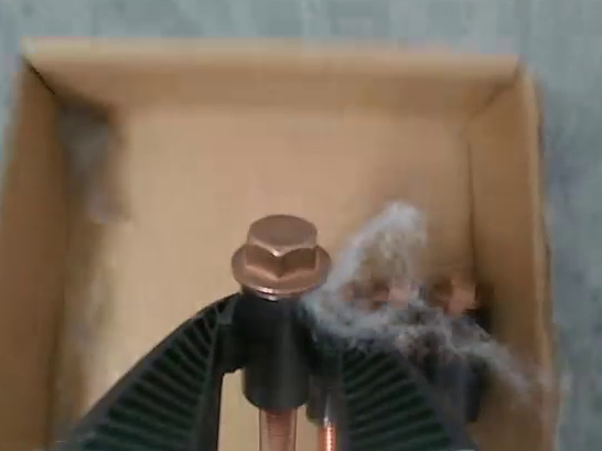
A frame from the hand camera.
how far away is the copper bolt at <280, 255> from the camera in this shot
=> roughly 0.099m
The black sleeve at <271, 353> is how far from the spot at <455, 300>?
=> roughly 0.083m
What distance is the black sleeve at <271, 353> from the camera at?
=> roughly 0.111m
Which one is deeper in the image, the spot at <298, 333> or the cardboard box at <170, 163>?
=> the cardboard box at <170, 163>
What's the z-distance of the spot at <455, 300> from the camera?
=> roughly 0.169m
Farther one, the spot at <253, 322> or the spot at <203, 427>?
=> the spot at <253, 322>
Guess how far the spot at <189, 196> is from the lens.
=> roughly 0.193m
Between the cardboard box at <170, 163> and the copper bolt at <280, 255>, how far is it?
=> roughly 0.112m
